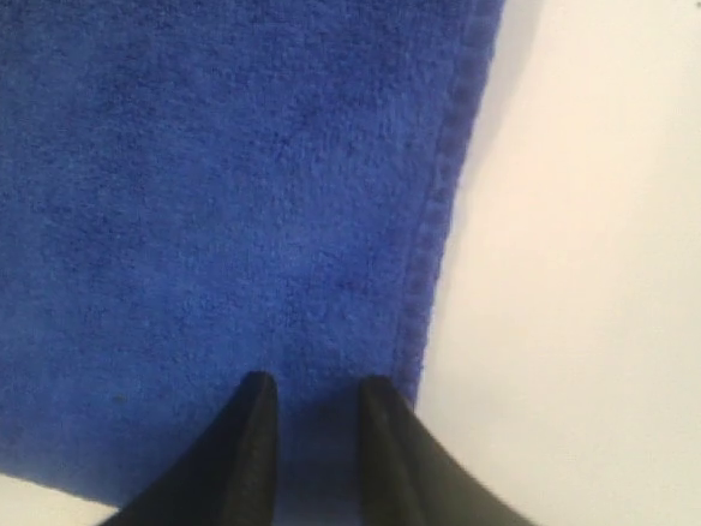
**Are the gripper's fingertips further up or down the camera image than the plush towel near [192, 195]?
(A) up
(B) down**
B

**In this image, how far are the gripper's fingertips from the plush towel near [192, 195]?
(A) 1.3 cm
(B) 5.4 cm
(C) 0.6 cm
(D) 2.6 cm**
B

